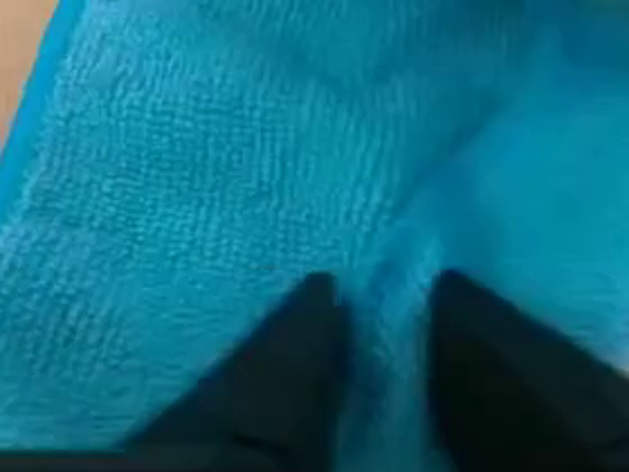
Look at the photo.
- Let me know the depth of pixel column 299, row 362. [meters] Just the number.
= 0.076
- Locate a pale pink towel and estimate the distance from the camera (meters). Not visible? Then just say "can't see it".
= can't see it
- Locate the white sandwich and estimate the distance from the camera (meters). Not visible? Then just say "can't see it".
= can't see it
- Give a pixel on the blue towel, and its distance along the optical axis in meters. Not visible? Then just say "can't see it".
= column 378, row 252, 0.111 metres
